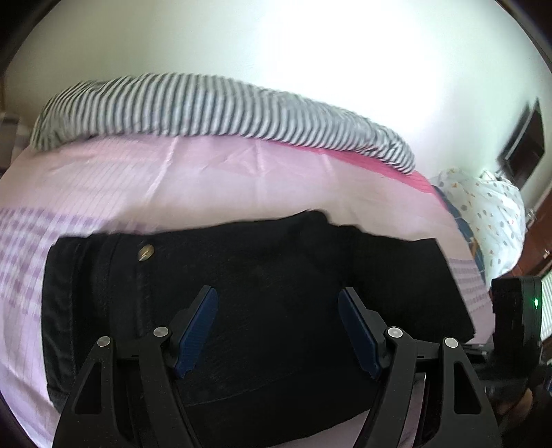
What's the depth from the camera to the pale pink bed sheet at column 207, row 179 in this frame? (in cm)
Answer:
27 centimetres
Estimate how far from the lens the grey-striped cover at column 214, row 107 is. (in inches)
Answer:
12 inches
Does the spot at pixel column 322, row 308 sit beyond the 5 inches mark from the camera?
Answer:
yes
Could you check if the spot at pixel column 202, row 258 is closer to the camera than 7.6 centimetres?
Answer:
no
